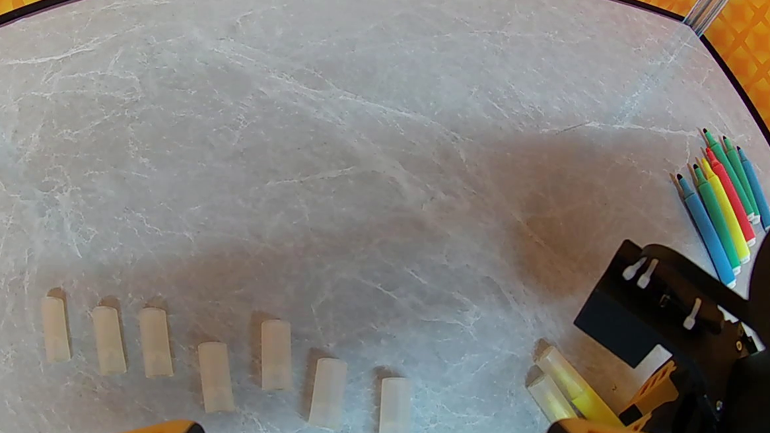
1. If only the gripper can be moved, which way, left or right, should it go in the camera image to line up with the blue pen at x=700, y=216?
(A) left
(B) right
(B)
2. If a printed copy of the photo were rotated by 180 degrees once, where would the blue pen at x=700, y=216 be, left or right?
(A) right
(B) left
(B)
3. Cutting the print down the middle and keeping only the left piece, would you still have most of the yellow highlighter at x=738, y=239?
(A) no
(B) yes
(A)
